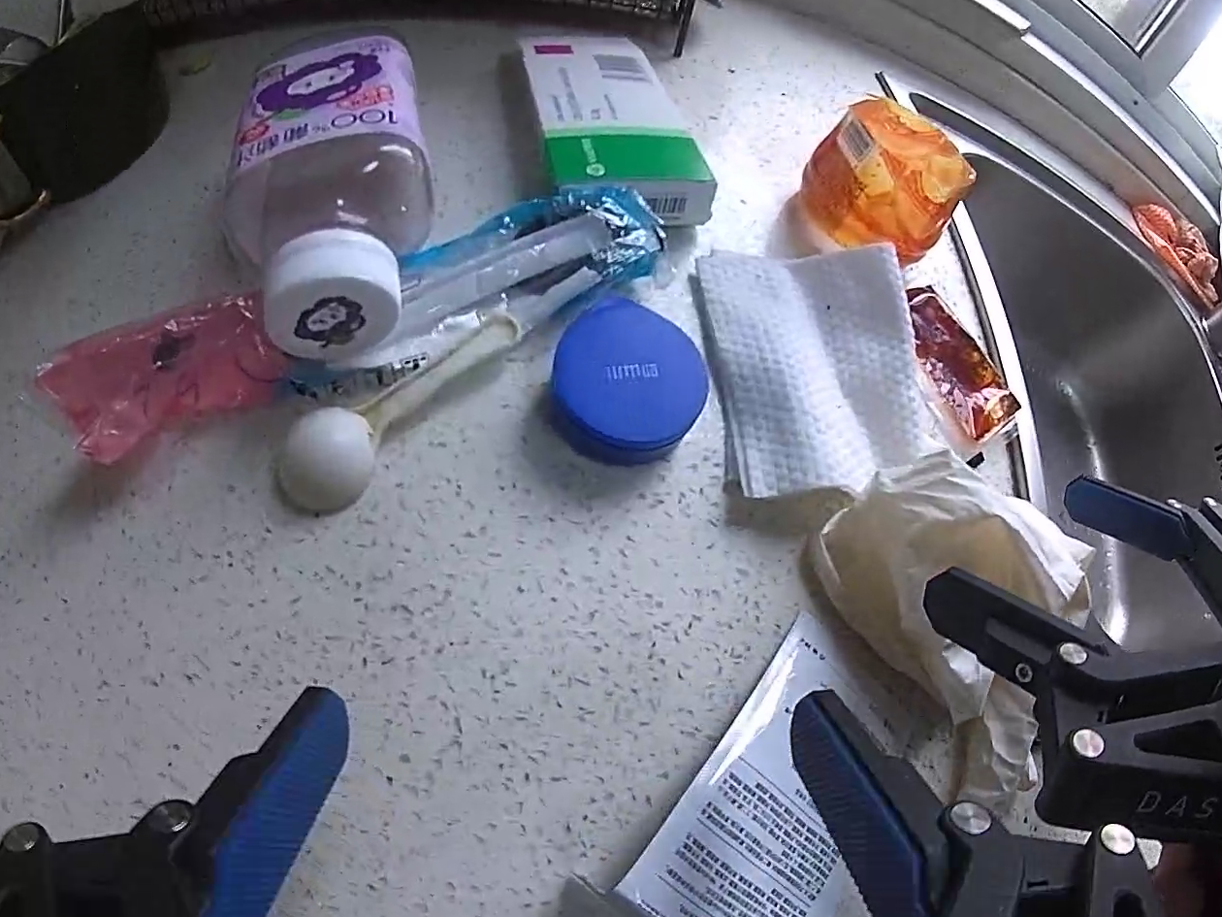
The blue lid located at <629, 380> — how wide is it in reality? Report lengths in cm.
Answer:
About 4.2 cm.
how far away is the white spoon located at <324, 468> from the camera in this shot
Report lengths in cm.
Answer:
Its depth is about 14.8 cm.
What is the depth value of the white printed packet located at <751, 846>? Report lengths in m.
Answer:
Roughly 0.124 m from the viewpoint.
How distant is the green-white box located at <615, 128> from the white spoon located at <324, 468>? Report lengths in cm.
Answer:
Around 15.3 cm.
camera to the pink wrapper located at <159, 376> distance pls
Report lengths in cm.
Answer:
The camera is 14.1 cm from the pink wrapper located at <159, 376>.
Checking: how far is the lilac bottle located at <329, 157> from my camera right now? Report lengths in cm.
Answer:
Depth: 13.2 cm.
